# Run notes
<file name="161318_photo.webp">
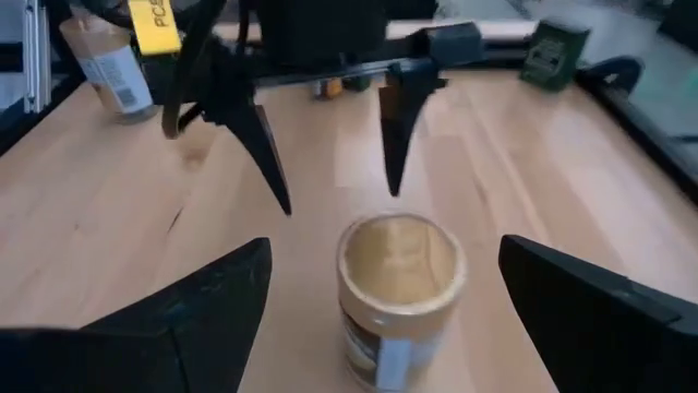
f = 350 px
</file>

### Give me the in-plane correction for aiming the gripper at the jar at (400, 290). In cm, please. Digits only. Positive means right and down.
(1.2, 3.4)

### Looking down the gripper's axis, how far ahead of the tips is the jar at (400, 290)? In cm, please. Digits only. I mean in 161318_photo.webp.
3.0

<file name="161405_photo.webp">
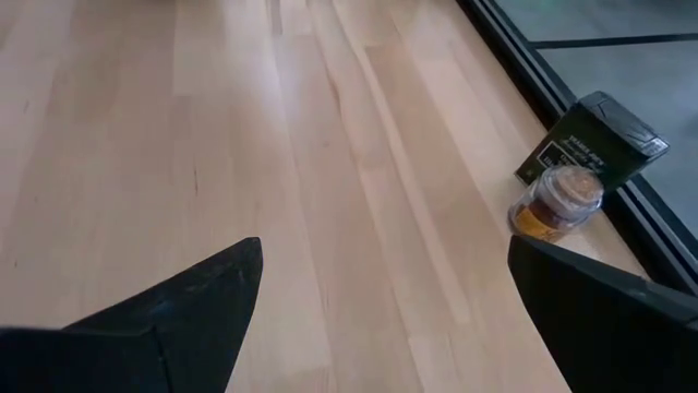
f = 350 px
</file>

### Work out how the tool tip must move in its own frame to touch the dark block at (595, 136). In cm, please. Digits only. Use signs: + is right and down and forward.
(15.2, -1.2, 13.5)

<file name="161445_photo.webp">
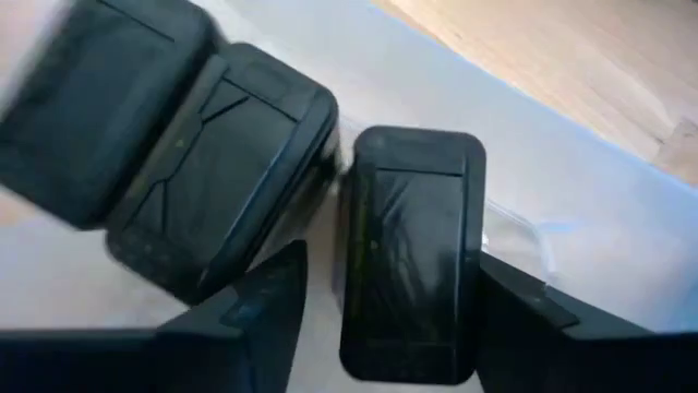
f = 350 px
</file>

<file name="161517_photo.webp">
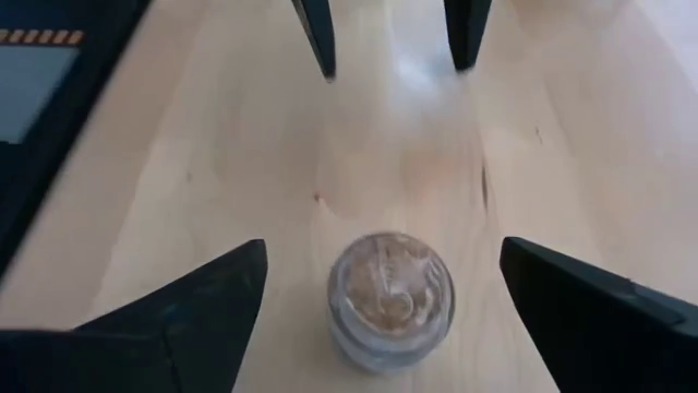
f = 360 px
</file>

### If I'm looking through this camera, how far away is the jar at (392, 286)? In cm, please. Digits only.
10.6

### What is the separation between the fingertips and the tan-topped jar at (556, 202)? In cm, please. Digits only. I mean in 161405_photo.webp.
17.3

